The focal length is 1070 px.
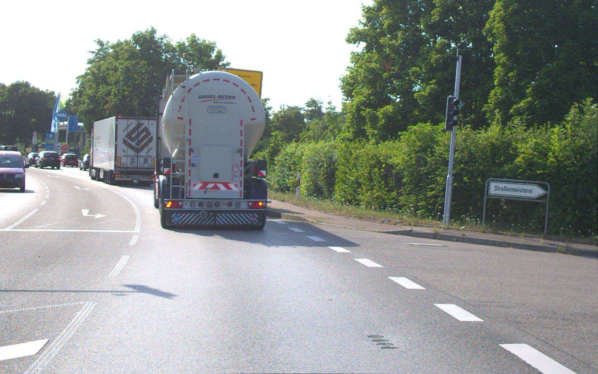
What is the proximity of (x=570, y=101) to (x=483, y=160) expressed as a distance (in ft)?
11.9

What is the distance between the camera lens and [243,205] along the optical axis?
24.8m

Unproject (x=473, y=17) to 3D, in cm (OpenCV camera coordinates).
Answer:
(593, -553, 3579)

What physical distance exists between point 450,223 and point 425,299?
49.7 feet

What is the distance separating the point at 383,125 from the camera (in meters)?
37.7

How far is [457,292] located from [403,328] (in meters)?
3.42

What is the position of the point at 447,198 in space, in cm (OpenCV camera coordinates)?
(405, 42, 2874)

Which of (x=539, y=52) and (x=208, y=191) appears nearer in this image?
(x=208, y=191)

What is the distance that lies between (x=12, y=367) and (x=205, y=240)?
13791 mm

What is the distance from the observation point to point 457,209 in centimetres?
2744

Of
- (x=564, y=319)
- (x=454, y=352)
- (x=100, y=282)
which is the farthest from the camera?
(x=100, y=282)

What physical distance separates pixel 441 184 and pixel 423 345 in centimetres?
1994

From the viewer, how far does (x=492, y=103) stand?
114ft

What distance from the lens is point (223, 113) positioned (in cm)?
2504

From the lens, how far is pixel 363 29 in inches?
1598

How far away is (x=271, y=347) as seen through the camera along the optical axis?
30.0ft

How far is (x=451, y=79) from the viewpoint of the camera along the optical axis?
35.1 metres

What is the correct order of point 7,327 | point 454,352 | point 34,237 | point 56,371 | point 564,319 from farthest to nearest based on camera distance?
point 34,237 > point 564,319 > point 7,327 > point 454,352 > point 56,371

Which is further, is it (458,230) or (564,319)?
(458,230)

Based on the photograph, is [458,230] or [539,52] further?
[539,52]

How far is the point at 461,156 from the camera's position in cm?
2756

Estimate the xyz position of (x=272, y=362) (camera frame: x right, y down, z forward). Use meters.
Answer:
(-0.20, 1.40, 8.42)

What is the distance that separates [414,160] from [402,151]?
2434mm
